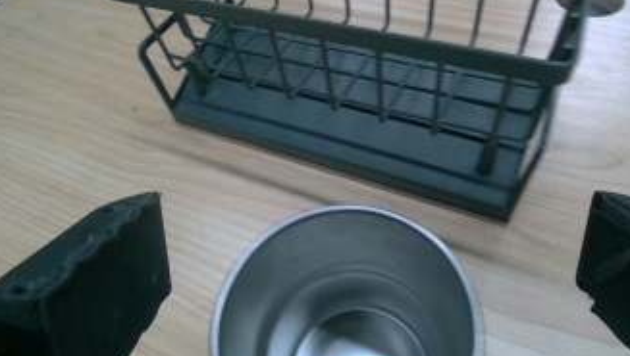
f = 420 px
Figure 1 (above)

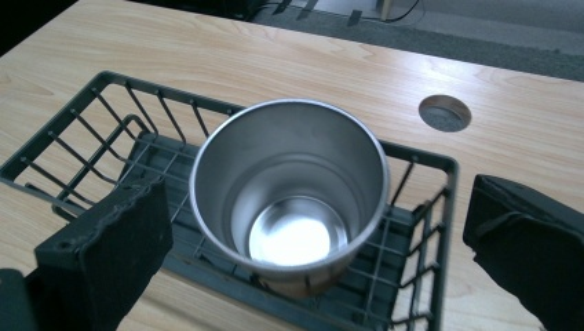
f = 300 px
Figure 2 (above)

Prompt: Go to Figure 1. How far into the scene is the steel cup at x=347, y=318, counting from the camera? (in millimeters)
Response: 193 mm.

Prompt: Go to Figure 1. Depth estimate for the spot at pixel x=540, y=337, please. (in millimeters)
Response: 184 mm.

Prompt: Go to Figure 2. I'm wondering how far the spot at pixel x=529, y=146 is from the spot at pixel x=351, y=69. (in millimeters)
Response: 188 mm.

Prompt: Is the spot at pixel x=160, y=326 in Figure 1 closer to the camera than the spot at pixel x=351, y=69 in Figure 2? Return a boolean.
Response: True

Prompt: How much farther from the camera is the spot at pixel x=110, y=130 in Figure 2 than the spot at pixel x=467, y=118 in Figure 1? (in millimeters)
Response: 79 mm.

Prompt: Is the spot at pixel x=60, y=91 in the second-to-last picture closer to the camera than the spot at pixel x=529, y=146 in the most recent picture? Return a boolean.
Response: False

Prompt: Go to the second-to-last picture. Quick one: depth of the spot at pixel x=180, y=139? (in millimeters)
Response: 295 mm.

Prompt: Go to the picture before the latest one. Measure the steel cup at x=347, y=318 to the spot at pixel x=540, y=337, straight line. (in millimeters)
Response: 88 mm.

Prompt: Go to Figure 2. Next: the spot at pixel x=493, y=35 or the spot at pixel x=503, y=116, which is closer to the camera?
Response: The spot at pixel x=503, y=116.

